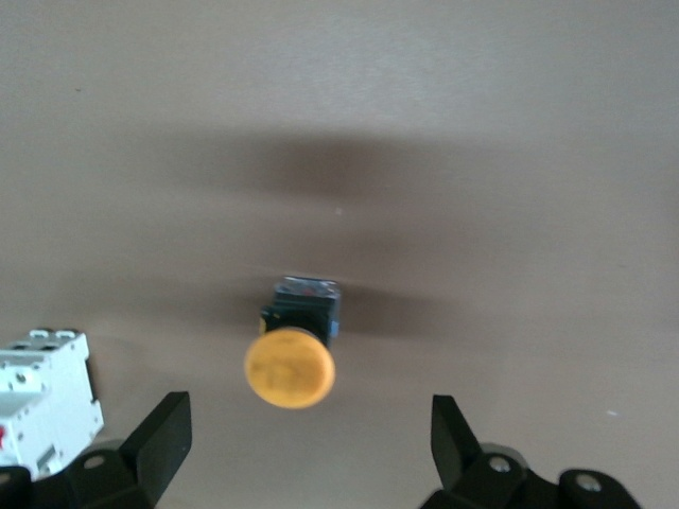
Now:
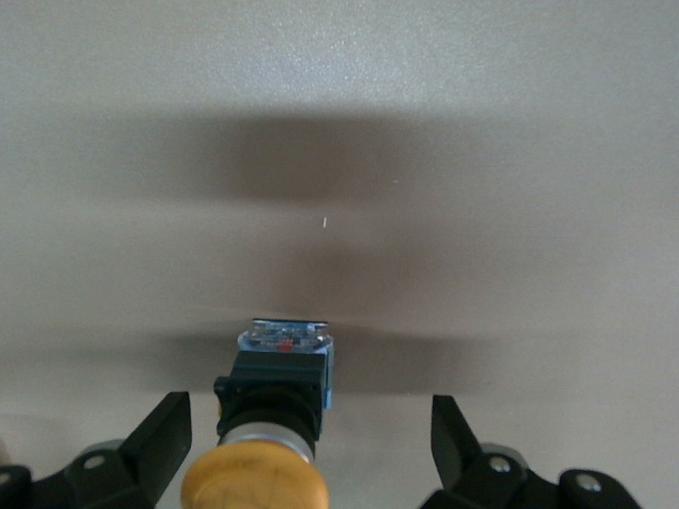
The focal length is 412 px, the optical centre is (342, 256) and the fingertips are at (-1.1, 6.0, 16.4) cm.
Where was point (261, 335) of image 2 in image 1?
[290, 285]
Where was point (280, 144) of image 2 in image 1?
[311, 156]
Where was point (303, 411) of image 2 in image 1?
[319, 326]
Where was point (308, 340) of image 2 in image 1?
[322, 290]
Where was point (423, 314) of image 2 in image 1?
[408, 280]
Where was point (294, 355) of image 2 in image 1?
[313, 297]
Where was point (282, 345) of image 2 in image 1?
[305, 291]
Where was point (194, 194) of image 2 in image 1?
[246, 188]
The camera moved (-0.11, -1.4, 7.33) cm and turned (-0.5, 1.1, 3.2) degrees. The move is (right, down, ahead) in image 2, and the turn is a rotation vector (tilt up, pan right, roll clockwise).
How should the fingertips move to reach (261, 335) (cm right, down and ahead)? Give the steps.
Match in image 1: (290, 285)
Lens distortion: small
Without the rotation = (290, 285) rotated by (0.5, -1.1, -3.2) degrees = (284, 285)
Disparity in y = 285 - 335 = -50 px
Pixels from centre = 285 - 256 = 29 px
Depth = (focal length * move down - pixels from centre * move ahead) / disparity = (412 * (-1.4) - 29 * 7.33) / (-50) = (-576.8 - 212.57) / (-50) = -789.37 / (-50) = 15.8 cm
Right of the camera = (x - centre x) * depth / focal length = (261 - 342) * 15.8 / 412 = -3.1 cm
Down from the camera = (y - centre y) * depth / focal length = (335 - 256) * 15.8 / 412 = 3.0 cm
From the fingertips = (right, down, depth) - fingertips = (-3.1, 3.0, 15.8) - (-1.1, 6.0, 16.4) = (-2.0, -3.0, -0.6) cm
Is that point where the fingertips would close? no
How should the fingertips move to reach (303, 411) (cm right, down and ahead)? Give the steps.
Match in image 1: (319, 326)
Lens distortion: small
Without the rotation = (319, 326) rotated by (0.5, -1.1, -3.2) degrees = (315, 324)
Disparity in y = 324 - 411 = -87 px
Pixels from centre = 324 - 256 = 68 px
Depth = (focal length * move down - pixels from centre * move ahead) / disparity = (412 * (-1.4) - 68 * 7.33) / (-87) = (-576.8 - 498.44) / (-87) = -1075.24 / (-87) = 12.4 cm
Right of the camera = (x - centre x) * depth / focal length = (303 - 342) * 12.4 / 412 = -1.2 cm
Down from the camera = (y - centre y) * depth / focal length = (411 - 256) * 12.4 / 412 = 4.7 cm
From the fingertips = (right, down, depth) - fingertips = (-1.2, 4.7, 12.4) - (-1.1, 6.0, 16.4) = (-0.1, -1.3, -4.0) cm
Is that point where the fingertips would close? maybe
